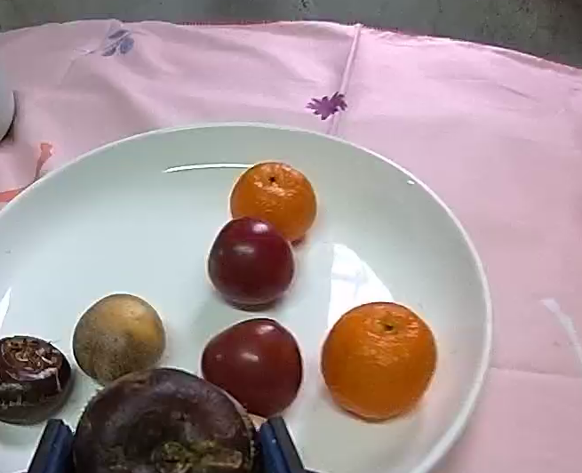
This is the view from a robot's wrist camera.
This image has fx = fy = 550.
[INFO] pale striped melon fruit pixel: not in view
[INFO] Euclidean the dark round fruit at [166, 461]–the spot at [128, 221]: 22 cm
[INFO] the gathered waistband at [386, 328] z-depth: not in frame
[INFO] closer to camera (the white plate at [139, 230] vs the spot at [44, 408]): the spot at [44, 408]
